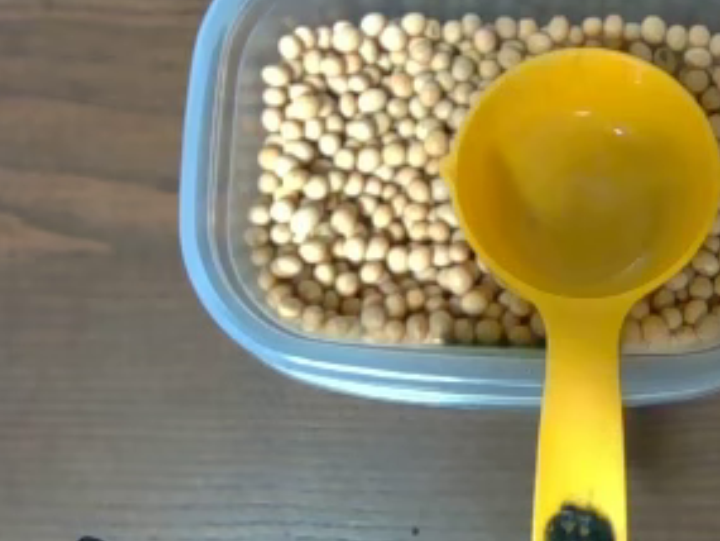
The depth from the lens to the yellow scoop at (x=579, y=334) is 7.2 inches.
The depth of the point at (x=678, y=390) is 7.2 inches.
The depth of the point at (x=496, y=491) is 10.1 inches.
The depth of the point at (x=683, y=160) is 7.6 inches.
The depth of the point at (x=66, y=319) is 11.4 inches.
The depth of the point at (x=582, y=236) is 8.0 inches.
